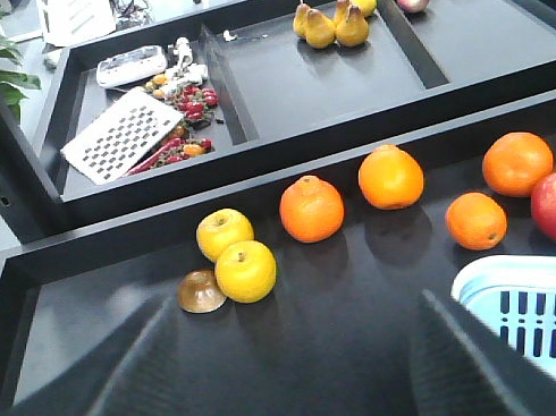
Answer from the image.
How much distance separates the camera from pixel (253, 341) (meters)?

0.714 meters

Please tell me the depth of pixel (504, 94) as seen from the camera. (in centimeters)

94.8 centimeters

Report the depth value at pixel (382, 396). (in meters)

0.622 meters

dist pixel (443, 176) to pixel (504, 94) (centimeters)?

20.8 centimeters

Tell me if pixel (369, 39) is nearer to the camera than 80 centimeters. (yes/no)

No

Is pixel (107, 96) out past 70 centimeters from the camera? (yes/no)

Yes

